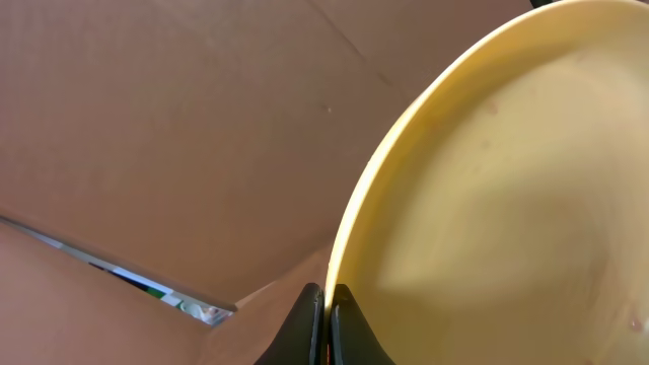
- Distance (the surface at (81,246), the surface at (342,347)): 94.0 cm
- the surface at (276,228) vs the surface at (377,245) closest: the surface at (377,245)
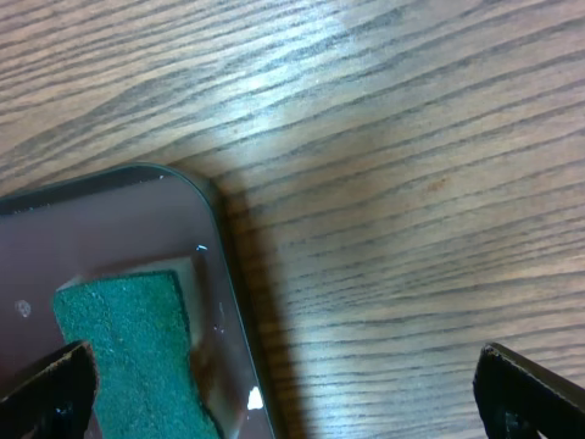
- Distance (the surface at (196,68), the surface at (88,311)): 11.0 cm
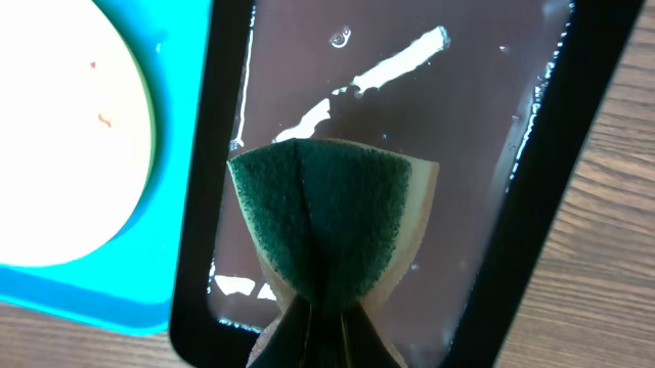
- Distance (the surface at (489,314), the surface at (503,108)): 12.2 cm
